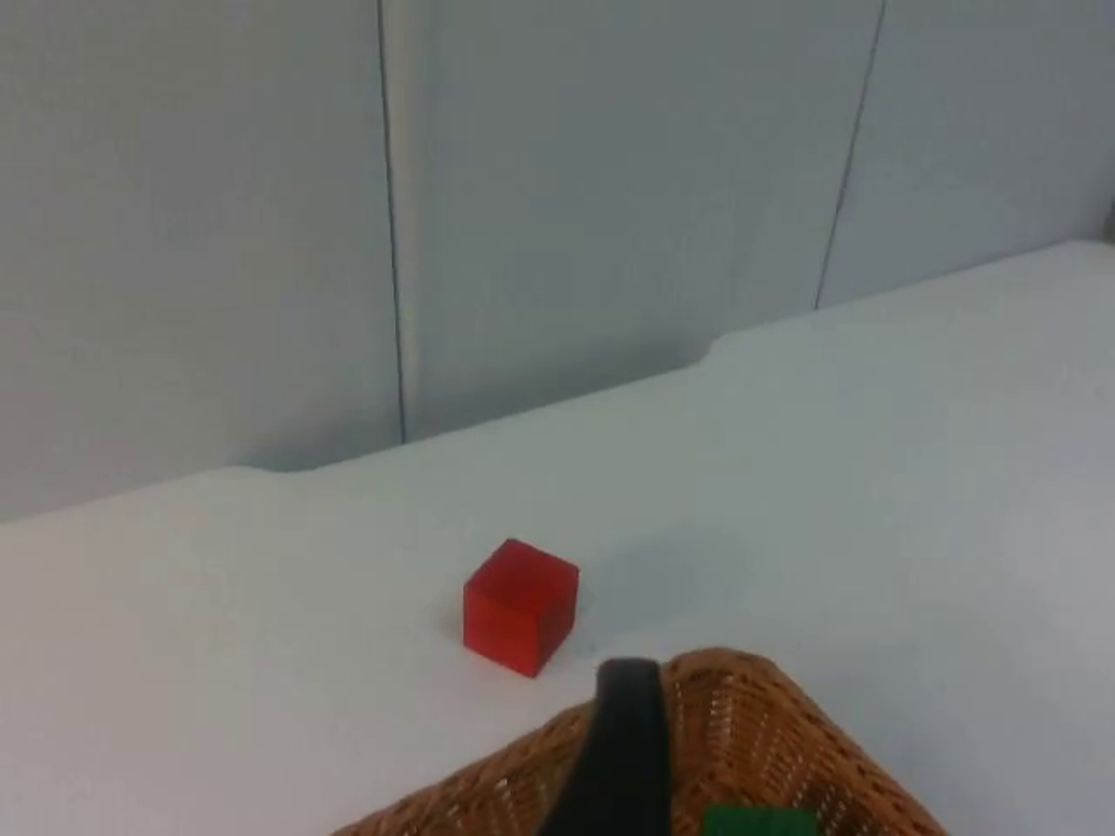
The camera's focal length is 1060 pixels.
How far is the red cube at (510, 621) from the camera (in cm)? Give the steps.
Actual size ≈ 6.7 cm
Edge pixels: (492, 659), (545, 553)
Apparent size = √((545 − 492)² + (659 − 553)²) = 119 px
Distance = focal length × actual size / apparent size = 1060 × 6.7 / 119 = 59.7 cm
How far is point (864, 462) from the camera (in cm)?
78.8
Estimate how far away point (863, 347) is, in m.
0.920
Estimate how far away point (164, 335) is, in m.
0.670
